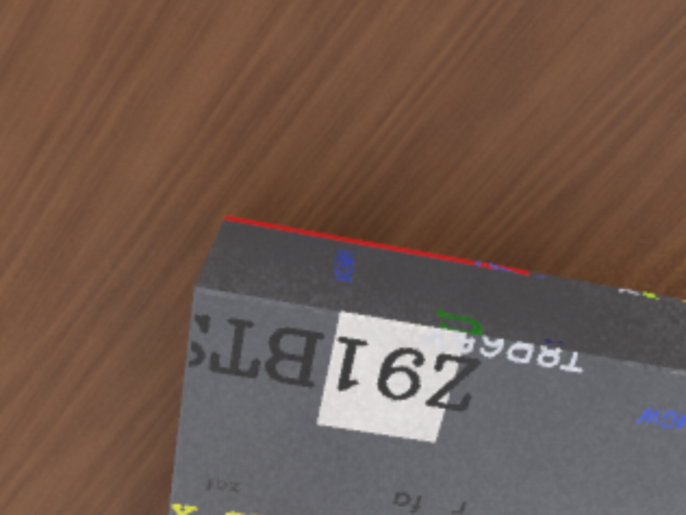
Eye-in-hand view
depth from camera for the box at x=574, y=472
A. 0.081 meters
B. 0.166 meters
C. 0.340 meters
D. 0.039 meters
Answer: B
depth check: the surface at x=185, y=418 beyond the surface at x=474, y=231?
A. Yes
B. No
Answer: B
Give me the range from the camera to the surface at x=376, y=229.
A. 0.187 meters
B. 0.324 meters
C. 0.564 meters
Answer: A
